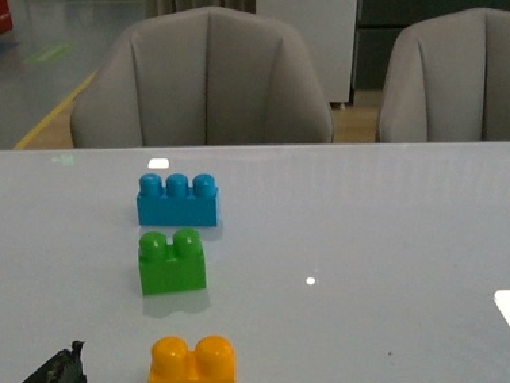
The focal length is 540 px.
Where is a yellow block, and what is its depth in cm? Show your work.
Pixel: (192, 375)
Opposite edges: (149, 377), (236, 377)
Apparent size = 236 - 149 = 87 px
True size ≈ 6.2 cm
Distance = focal length · true size / apparent size = 540 · 6.2 / 87 = 38.5 cm
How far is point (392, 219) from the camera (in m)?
0.66
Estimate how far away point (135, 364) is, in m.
0.45
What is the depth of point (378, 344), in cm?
46.9
